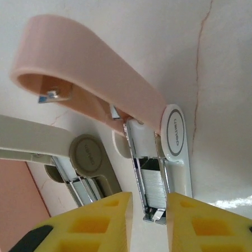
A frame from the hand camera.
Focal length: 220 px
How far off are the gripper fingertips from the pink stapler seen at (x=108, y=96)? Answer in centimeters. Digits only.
5.4

